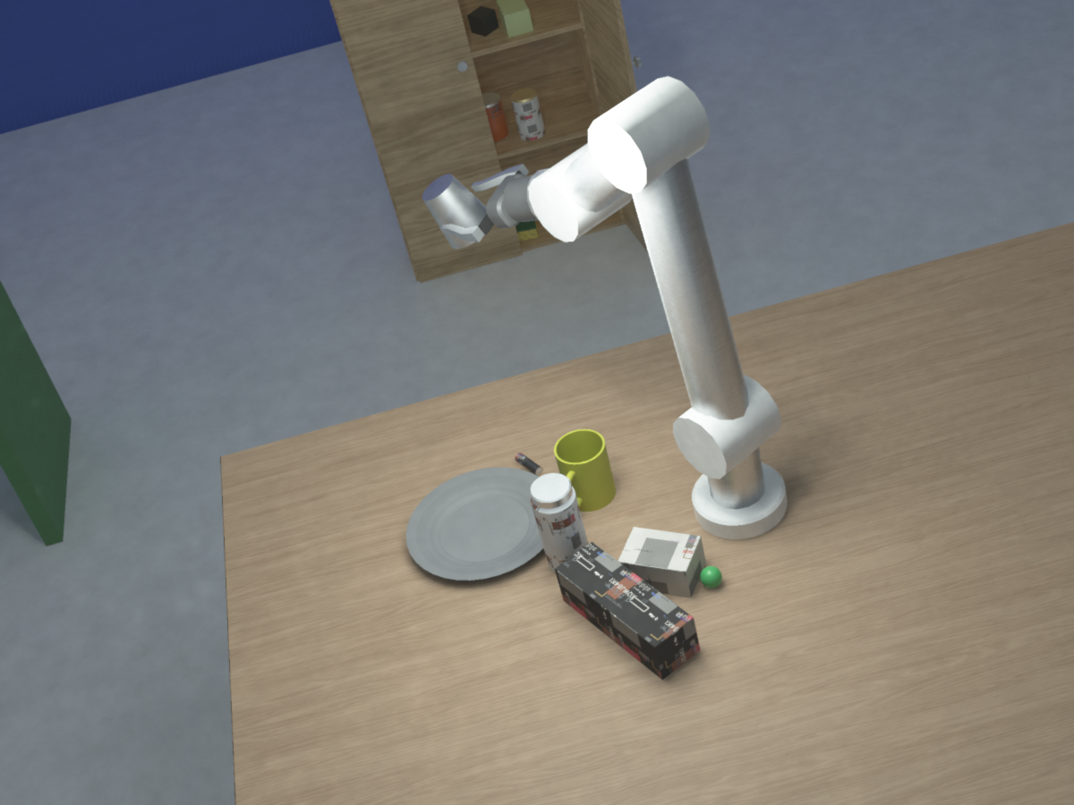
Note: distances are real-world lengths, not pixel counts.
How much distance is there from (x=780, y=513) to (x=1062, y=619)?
1.316 ft

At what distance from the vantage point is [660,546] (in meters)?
2.208

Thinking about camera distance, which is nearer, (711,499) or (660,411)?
(711,499)

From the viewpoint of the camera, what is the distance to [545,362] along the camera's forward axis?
157.58 inches

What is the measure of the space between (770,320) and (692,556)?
0.562 meters

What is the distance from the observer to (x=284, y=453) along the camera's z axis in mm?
2601

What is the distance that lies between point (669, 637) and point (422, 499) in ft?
1.673

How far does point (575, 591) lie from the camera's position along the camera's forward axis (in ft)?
7.157

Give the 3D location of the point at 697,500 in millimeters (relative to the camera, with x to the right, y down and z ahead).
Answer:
(222, 136, 2285)

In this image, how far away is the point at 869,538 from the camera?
221.6 cm

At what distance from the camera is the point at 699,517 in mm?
2279

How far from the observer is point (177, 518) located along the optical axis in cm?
384.1

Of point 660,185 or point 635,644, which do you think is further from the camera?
point 635,644

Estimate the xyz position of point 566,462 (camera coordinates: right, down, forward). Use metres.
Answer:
(0.042, 0.084, 2.309)

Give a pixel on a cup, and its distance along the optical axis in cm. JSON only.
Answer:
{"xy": [454, 207], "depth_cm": 241.8}

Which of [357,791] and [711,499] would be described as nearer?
[357,791]

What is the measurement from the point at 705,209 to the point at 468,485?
6.854 ft

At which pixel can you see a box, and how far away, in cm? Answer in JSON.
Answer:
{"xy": [665, 560], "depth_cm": 218.8}

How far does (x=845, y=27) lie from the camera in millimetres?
4923
